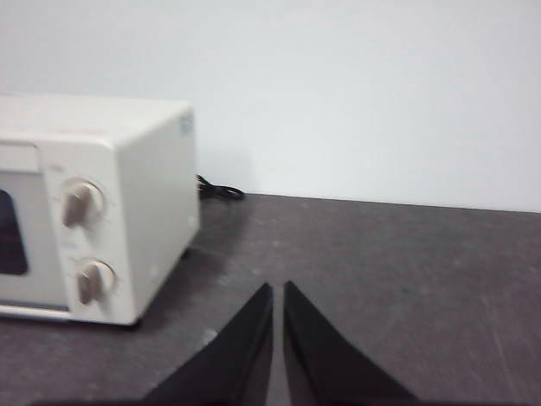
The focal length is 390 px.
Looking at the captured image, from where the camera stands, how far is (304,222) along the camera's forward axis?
646 mm

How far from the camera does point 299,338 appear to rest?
86 mm

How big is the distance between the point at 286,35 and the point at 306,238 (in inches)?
13.01

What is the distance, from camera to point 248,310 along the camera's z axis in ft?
0.33

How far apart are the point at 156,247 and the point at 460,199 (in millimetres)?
561

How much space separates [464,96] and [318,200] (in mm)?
301

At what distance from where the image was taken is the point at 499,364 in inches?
14.58

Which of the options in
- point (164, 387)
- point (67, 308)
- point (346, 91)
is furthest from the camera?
point (346, 91)

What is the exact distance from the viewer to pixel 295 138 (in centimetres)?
70.2

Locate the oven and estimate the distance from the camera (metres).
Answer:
(87,211), 0.323 metres

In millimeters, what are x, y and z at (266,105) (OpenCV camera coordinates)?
(-8, -172, 684)

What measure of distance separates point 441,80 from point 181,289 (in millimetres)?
517

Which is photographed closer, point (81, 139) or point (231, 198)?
point (81, 139)

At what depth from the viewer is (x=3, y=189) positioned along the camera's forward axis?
0.33 meters

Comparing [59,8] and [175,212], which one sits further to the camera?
[59,8]

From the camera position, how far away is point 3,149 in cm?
31.3

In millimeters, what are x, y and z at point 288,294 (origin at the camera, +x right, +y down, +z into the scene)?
(5, 26, 112)

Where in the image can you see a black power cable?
(220, 191)

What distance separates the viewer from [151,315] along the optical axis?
1.386 ft
